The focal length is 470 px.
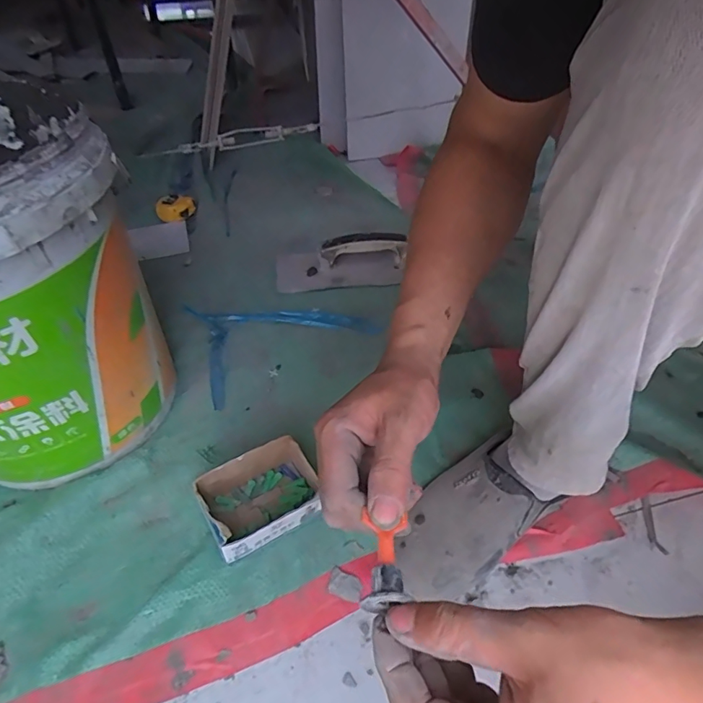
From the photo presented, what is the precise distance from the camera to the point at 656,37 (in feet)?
0.585

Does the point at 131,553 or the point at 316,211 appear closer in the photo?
the point at 131,553

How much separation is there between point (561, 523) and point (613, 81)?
0.461 metres

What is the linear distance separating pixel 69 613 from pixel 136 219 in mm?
723

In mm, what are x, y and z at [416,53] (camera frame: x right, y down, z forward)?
(173, -798, 1262)

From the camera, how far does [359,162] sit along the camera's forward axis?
1.245 meters

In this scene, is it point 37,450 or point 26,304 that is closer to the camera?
point 26,304

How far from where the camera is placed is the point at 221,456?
582 millimetres

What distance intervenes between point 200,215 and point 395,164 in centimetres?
50.7

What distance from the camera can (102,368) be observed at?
1.659 feet

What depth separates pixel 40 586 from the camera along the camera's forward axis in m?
0.487

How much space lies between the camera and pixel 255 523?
521 millimetres

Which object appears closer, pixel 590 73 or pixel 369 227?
pixel 590 73

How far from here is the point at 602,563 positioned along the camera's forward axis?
0.504m

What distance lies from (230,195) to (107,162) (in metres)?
0.676

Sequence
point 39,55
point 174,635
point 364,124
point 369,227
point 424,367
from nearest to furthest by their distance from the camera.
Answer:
point 424,367 → point 174,635 → point 369,227 → point 364,124 → point 39,55

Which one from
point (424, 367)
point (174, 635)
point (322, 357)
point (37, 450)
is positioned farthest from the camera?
point (322, 357)

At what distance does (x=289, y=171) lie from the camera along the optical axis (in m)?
1.230

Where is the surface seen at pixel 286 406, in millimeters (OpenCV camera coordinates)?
(-89, 76, 648)

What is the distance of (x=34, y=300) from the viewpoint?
1.331ft

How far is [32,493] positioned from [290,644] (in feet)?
1.152

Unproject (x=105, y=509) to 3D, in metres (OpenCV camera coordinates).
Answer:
(-0.282, 0.182, 0.541)

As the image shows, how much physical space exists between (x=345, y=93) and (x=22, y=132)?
2.685ft
